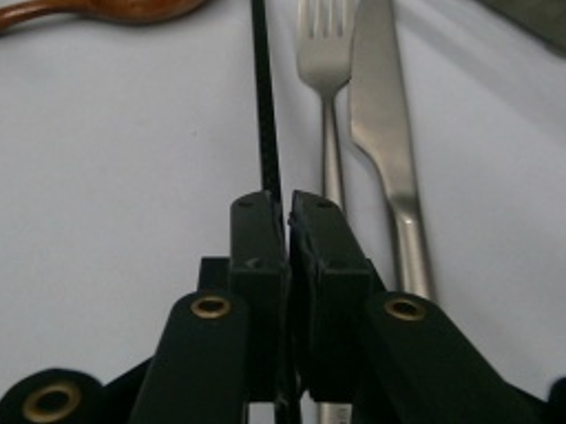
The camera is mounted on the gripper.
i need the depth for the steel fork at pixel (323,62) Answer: roughly 191 millimetres
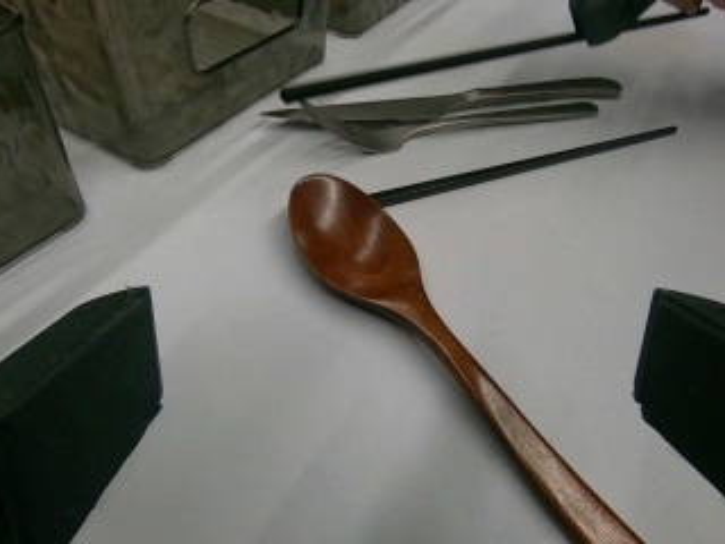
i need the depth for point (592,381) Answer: roughly 168 millimetres
